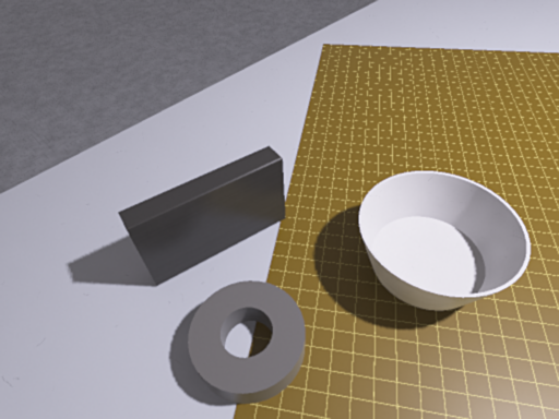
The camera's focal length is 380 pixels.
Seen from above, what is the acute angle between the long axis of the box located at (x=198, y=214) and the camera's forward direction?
about 60°
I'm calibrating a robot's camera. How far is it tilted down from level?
about 48°
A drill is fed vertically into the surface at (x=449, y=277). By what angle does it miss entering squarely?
about 0°
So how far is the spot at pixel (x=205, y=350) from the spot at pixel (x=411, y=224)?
about 18 centimeters
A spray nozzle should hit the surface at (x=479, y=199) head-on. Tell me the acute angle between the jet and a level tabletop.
about 17°
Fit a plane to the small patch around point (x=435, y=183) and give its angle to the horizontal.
about 73°
